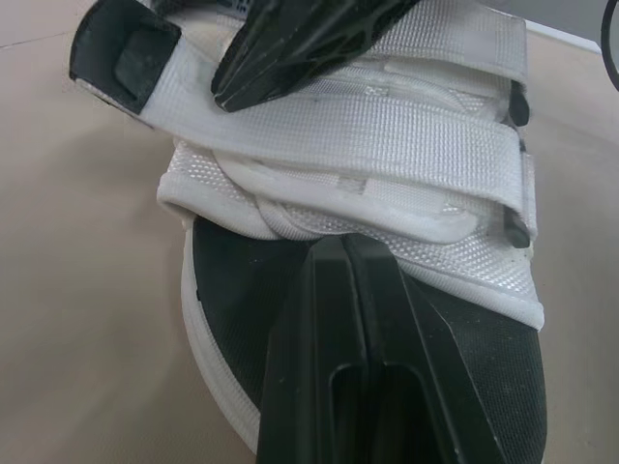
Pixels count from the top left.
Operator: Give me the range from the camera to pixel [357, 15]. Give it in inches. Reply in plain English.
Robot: Looking through the camera, pixel [357, 15] is about 3.3 in away.
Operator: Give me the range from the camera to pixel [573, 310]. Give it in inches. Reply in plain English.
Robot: Looking through the camera, pixel [573, 310] is about 5.0 in away.
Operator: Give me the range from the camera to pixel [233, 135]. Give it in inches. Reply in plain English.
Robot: Looking through the camera, pixel [233, 135] is about 3.7 in away.
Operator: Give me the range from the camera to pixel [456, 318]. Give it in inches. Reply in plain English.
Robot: Looking through the camera, pixel [456, 318] is about 3.7 in away.
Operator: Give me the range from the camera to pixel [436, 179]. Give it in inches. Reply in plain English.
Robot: Looking through the camera, pixel [436, 179] is about 3.7 in away.
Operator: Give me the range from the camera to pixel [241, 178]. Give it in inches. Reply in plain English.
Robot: Looking through the camera, pixel [241, 178] is about 3.8 in away.
